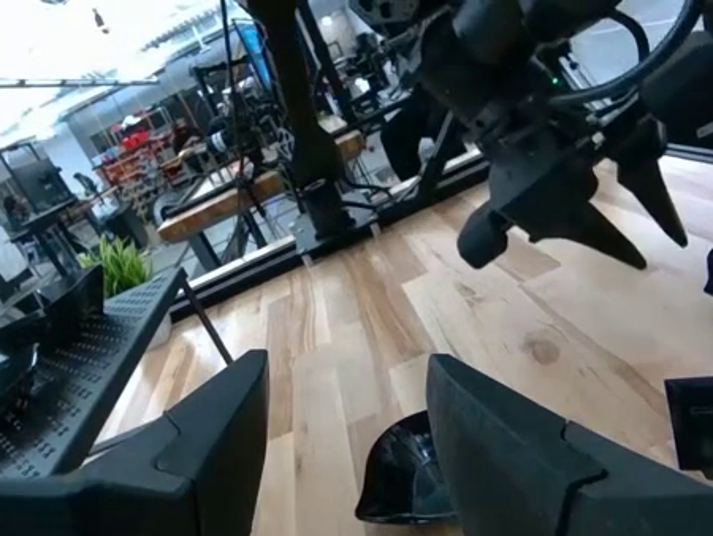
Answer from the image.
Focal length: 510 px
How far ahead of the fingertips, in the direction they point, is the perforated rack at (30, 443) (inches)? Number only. 6.0
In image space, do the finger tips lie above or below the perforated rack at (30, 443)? above
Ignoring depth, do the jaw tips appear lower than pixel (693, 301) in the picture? yes
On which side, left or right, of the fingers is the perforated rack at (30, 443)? left
